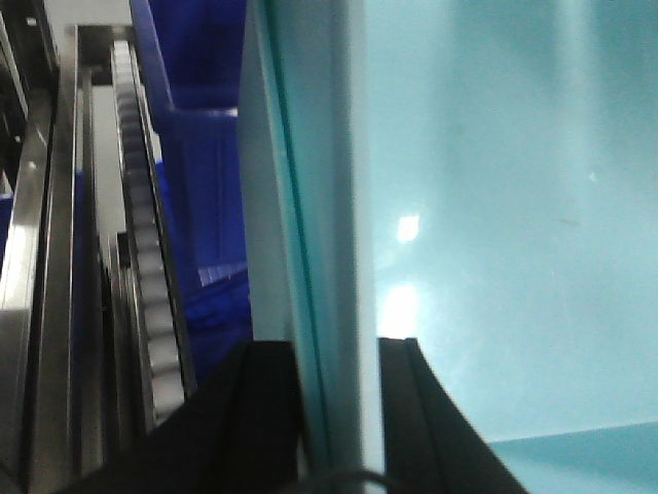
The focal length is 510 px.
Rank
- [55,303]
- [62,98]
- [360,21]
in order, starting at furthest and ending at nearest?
[62,98], [55,303], [360,21]

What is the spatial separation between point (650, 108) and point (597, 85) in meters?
0.028

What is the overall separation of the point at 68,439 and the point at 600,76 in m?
0.386

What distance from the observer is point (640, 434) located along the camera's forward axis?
0.212 meters

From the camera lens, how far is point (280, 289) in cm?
12.3

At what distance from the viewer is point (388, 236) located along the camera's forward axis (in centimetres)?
20.1

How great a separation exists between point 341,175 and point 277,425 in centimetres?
4.2

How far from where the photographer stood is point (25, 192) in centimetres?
51.3

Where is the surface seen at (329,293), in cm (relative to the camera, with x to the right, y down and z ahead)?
(0.2, 1.3, 9.2)

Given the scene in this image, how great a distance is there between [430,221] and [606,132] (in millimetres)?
94

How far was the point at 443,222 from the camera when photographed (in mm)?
203

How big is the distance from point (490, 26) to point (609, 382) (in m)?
0.158

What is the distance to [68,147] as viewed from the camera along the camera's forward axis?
58.7 centimetres

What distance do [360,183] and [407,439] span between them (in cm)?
3.9

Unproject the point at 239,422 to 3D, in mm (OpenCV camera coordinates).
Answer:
(-13, 32, 82)

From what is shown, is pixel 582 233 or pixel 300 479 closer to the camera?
pixel 300 479

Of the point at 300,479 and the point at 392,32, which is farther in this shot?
the point at 392,32

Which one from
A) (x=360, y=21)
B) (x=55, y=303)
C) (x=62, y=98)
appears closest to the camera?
(x=360, y=21)

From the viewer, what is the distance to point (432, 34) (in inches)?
8.00

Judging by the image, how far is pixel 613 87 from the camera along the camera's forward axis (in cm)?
22.7

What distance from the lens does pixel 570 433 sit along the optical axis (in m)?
0.211

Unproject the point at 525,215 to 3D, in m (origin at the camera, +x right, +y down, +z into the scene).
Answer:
(0.088, -0.003, 0.214)
